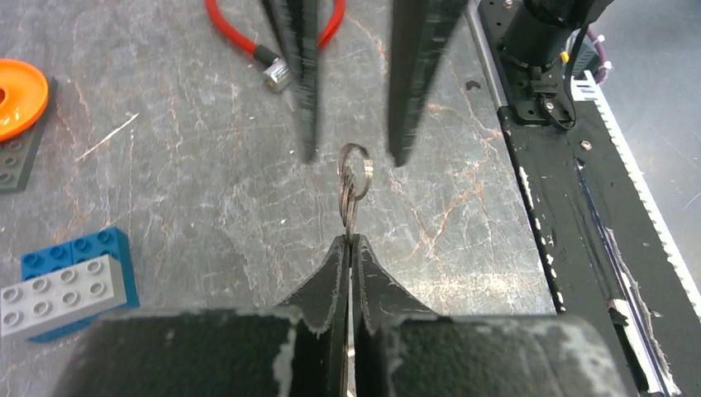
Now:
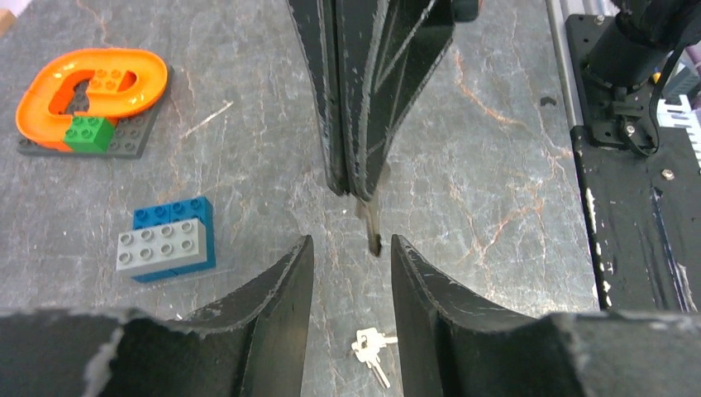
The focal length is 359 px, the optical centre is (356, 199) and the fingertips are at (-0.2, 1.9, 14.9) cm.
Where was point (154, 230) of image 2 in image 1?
[51, 277]
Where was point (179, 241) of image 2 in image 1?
[87, 286]
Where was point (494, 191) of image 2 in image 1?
[434, 180]
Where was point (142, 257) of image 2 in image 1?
[37, 313]
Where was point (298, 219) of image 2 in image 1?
[232, 237]
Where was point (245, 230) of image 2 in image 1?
[170, 258]
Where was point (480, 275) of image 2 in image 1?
[432, 267]
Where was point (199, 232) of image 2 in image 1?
[112, 270]
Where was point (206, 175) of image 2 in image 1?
[115, 201]
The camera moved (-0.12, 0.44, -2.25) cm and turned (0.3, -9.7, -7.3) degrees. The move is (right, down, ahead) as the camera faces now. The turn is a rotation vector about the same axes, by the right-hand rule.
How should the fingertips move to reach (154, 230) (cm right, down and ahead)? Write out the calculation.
In image 1: (51, 277)
Lens distortion: small, but the point shifts too little to triangulate reliably
Depth: about 28.9 cm
Right of the camera = (x - centre x) * depth / focal length = (154 - 356) * 28.9 / 359 = -16.3 cm
Down from the camera = (y - centre y) * depth / focal length = (230 - 199) * 28.9 / 359 = 2.5 cm
Offset = (right, down, depth) - fingertips = (-16.3, 2.5, 28.9) - (-0.2, 1.9, 14.9) = (-16.1, 0.6, 14.0) cm
Would the fingertips close on that exact spot? no
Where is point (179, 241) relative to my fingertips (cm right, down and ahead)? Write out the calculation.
In image 1: (87, 286)
Lens distortion: small, but the point shifts too little to triangulate reliably
Depth: about 28.5 cm
Right of the camera = (x - centre x) * depth / focal length = (179 - 356) * 28.5 / 359 = -14.1 cm
Down from the camera = (y - centre y) * depth / focal length = (241 - 199) * 28.5 / 359 = 3.3 cm
Offset = (right, down, depth) - fingertips = (-14.1, 3.3, 28.5) - (-0.2, 1.9, 14.9) = (-13.9, 1.4, 13.6) cm
Would the fingertips close on that exact spot? no
